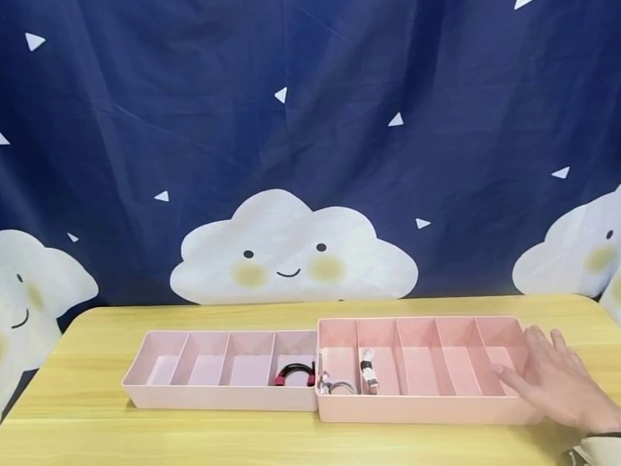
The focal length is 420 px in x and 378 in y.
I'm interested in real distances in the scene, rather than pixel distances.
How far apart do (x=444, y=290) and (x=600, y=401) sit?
1.149 feet

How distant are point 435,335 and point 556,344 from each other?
169 millimetres

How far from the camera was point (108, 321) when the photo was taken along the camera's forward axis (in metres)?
0.79

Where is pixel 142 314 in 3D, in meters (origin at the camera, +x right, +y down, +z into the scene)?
(-0.331, 0.179, 0.809)

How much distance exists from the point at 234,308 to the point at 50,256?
0.37 metres

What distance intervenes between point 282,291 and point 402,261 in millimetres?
233

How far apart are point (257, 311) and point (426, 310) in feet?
1.06

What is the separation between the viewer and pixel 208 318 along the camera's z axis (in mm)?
762

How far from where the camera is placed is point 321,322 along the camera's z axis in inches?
26.76

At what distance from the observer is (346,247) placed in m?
0.76

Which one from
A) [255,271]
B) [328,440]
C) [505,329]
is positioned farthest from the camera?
[255,271]

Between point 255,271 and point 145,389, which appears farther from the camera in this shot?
point 255,271

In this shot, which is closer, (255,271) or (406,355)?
(406,355)

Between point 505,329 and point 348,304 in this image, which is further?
point 348,304

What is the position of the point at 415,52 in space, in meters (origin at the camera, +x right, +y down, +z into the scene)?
(0.138, -0.265, 0.580)

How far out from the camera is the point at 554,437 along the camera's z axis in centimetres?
55.5

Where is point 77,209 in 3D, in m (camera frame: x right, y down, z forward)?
(-0.405, -0.044, 0.723)

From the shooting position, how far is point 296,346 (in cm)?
70.4

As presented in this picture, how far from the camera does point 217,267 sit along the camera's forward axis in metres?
0.77

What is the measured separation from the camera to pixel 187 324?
2.438 feet

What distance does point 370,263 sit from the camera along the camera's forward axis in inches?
30.50

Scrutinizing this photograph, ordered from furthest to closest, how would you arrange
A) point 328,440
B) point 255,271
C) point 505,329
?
point 255,271 → point 505,329 → point 328,440

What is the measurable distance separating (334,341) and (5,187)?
2.039 ft
